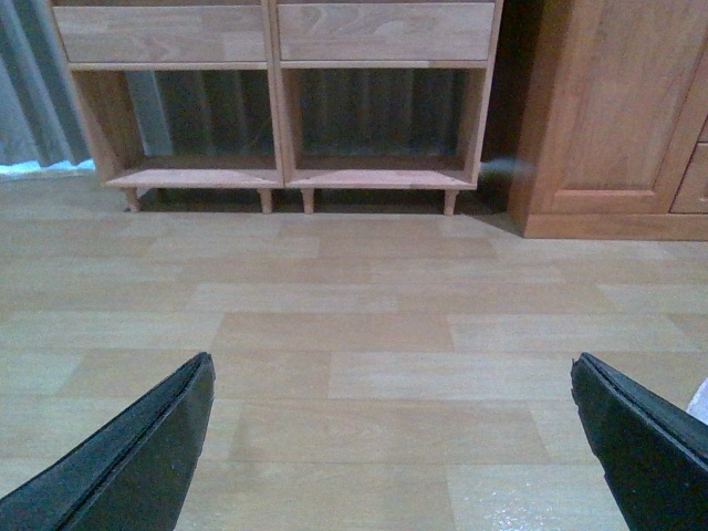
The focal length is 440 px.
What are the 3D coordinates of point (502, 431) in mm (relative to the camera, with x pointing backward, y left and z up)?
(-710, -240, -261)

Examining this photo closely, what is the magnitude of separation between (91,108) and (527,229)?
1.357 m

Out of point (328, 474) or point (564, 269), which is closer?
point (328, 474)

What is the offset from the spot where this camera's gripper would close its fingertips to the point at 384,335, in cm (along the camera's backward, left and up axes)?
(-81.1, -5.4, -11.2)

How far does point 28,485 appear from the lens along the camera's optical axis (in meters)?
0.062

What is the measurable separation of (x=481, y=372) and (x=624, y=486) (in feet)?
2.559

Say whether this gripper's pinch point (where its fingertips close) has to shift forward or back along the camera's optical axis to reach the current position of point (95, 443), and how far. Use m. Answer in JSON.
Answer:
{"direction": "back", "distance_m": 0.028}

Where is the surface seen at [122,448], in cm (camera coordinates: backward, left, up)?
(-7.0, 3.7, -2.8)

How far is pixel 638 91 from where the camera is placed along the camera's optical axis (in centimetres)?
108.5

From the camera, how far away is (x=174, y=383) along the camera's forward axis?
0.087 meters

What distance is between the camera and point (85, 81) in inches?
50.94

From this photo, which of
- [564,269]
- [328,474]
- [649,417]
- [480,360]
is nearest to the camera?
[649,417]

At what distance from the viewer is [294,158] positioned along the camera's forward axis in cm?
149.2

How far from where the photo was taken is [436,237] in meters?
1.271

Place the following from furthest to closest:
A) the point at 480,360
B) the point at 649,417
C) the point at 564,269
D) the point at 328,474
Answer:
the point at 564,269, the point at 480,360, the point at 328,474, the point at 649,417

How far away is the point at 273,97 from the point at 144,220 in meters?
0.548

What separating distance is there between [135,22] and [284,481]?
1.207 metres

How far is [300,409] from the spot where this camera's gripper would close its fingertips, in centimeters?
69.3

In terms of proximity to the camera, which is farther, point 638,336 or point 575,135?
point 575,135

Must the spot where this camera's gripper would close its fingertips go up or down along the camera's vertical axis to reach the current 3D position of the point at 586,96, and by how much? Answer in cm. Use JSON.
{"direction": "up", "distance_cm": 46.0}

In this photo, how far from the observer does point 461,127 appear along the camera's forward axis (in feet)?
4.769

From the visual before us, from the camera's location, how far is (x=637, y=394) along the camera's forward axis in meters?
0.083

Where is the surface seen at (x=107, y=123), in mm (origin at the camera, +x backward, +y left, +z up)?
(-1402, 791, 474)

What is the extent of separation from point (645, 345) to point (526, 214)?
0.523m

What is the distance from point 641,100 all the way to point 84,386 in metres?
1.399

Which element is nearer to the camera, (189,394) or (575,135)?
(189,394)

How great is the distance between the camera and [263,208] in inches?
56.70
